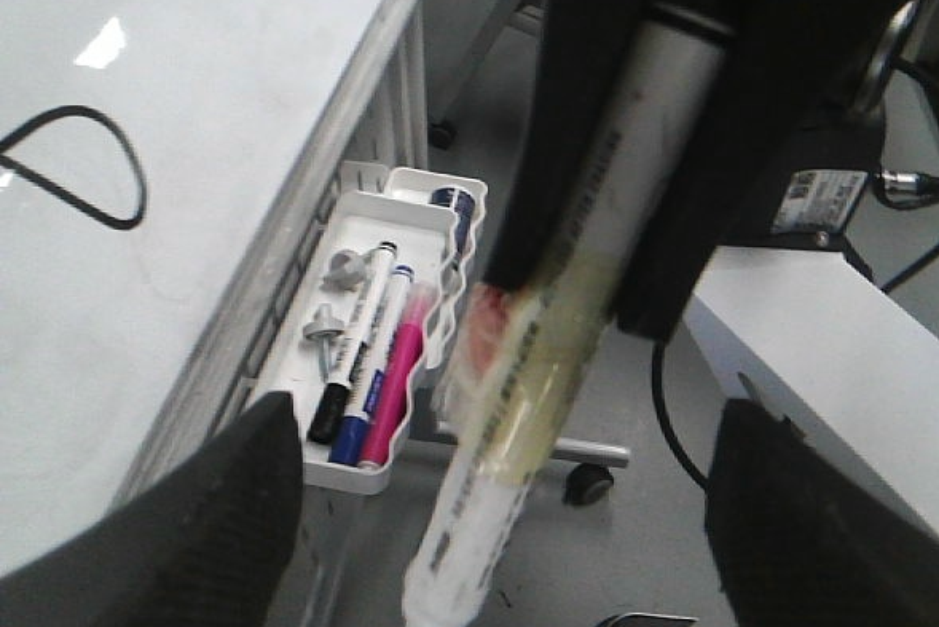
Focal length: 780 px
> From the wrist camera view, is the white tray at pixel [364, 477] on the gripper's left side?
Yes
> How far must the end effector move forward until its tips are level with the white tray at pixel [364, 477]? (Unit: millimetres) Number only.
243
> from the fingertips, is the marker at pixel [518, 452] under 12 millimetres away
No
